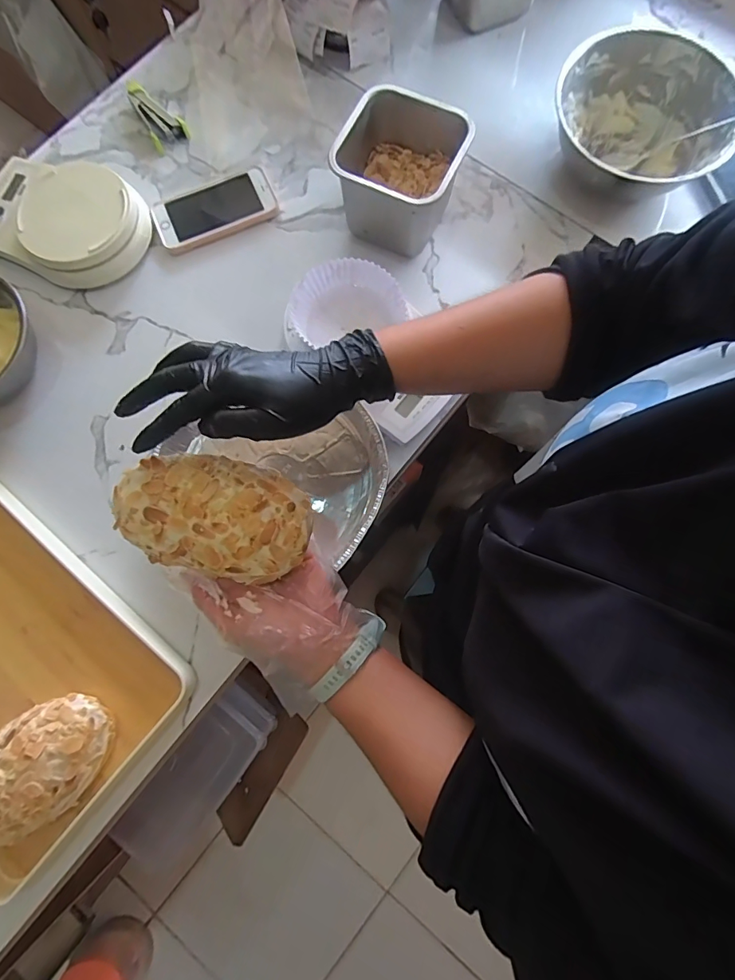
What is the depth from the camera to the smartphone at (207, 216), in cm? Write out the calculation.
Opposite edges: (157, 234), (271, 188)
Physical span parallel to the image plane ≈ 14.1 cm
Span in pixels = √((271 - 157)² + (234 - 188)²) = 123 px
Focal length ≈ 450 px
Distance = focal length · physical span / span in pixels = 450 · 14.1 / 123 = 51.6 cm
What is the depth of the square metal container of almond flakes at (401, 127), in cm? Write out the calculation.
Opposite edges: (421, 95), (363, 240)
Physical span parallel to the image plane ≈ 16.5 cm
Span in pixels = √((421 - 363)² + (240 - 95)²) = 156 px
Distance = focal length · physical span / span in pixels = 450 · 16.5 / 156 = 47.6 cm
